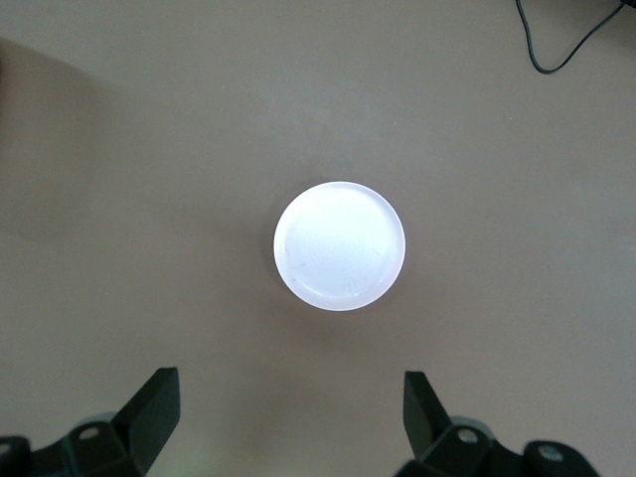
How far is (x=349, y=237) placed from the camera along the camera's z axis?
0.55 m

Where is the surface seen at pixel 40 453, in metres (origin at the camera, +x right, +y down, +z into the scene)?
(-0.077, 0.059, 0.105)

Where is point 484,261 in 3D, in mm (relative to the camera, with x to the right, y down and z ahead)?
(240, 32, 561)

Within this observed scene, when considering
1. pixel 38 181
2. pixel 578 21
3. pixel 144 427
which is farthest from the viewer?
pixel 38 181

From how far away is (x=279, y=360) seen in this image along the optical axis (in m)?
0.59

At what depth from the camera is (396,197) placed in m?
0.55

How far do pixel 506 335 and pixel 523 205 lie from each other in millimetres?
197

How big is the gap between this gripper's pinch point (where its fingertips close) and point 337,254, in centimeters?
39.8

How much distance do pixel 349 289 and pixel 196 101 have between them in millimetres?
342

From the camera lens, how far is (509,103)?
52.7 centimetres

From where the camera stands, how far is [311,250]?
0.56m

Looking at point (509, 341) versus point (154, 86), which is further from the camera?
point (509, 341)

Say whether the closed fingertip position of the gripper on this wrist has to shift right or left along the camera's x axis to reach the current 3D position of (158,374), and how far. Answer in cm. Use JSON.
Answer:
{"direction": "left", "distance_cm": 4.9}

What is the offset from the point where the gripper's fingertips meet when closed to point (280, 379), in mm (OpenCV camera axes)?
(-50, 155, 429)

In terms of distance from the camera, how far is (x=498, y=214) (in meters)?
0.55

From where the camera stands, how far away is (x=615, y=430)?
1.974ft

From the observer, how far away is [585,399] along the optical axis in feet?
1.95

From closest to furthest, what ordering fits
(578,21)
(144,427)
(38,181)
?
(144,427)
(578,21)
(38,181)

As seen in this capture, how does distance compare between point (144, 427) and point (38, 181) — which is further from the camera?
point (38, 181)

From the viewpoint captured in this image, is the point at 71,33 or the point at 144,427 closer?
the point at 144,427

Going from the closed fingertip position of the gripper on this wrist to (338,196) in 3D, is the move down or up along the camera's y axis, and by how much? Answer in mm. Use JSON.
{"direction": "up", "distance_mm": 122}

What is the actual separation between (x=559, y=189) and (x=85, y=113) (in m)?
0.68

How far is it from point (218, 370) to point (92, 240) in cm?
26.9

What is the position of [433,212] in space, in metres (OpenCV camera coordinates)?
(0.162, -0.040, 0.551)

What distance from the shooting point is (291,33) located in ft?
1.69

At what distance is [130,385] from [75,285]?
0.576ft

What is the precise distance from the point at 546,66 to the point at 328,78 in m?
0.30
